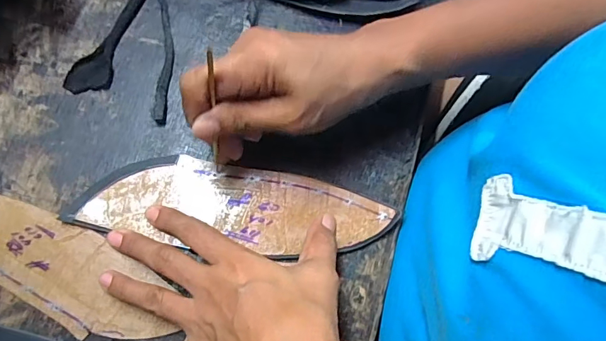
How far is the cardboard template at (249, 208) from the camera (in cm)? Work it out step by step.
Edge pixels: (95, 186), (379, 237)
Real span ≈ 20.2 cm
Span in the image = sqrt((379 - 95)^2 + (237 - 186)^2) = 289 px
Focal length ≈ 430 px
Distance = focal length * real span / span in the image = 430 * 20.2 / 289 = 30.1 cm
